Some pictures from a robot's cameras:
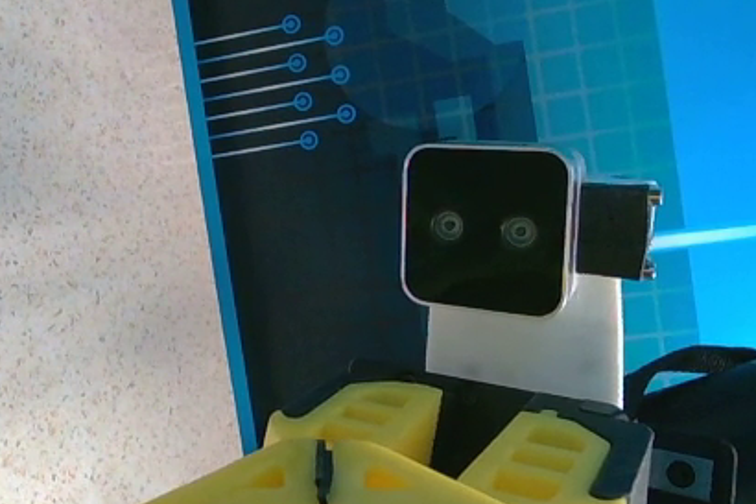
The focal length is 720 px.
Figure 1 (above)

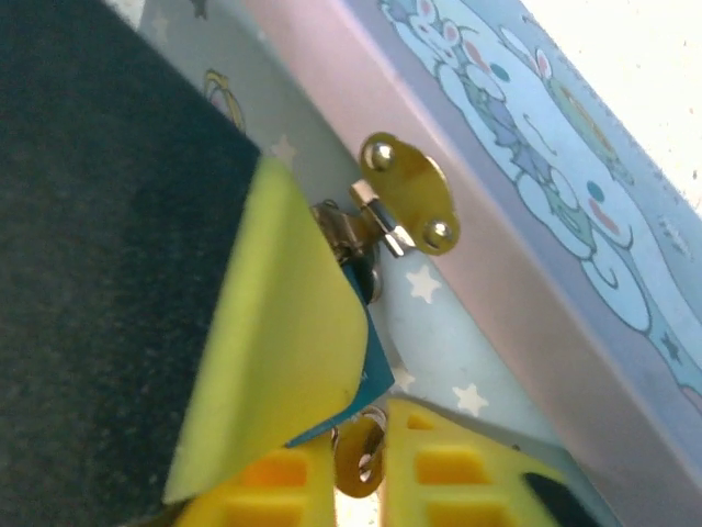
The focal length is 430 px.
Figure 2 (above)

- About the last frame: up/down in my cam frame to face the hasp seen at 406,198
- Aiming the end effector at the hasp seen at 406,198 requires, in the camera image, a move up.
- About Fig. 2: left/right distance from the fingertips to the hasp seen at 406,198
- In the left-right direction, the hasp seen at 406,198 is displaced from the claw by 7mm right.
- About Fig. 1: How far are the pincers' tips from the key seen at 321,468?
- The Euclidean distance from the gripper fingertips to the key seen at 321,468 is 14mm.
